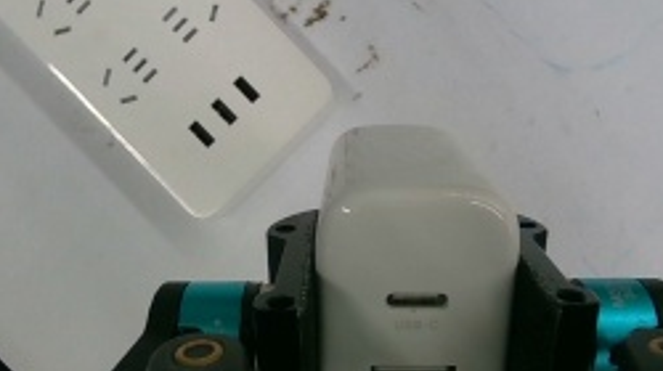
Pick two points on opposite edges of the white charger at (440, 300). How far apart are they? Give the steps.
Real size: about 2.9 cm
Endpoints: (322, 300), (510, 300)
Size in the image = 510 - 322 = 188 px
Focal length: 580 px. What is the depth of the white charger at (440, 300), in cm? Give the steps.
Depth = focal length * real size / size in the image = 580 * 2.9 / 188 = 8.9 cm
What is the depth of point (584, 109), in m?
0.28
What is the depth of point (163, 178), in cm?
25.8
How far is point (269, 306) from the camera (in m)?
0.08
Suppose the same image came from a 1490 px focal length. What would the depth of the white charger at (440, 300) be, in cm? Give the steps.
Depth = focal length * real size / size in the image = 1490 * 2.9 / 188 = 23.0 cm
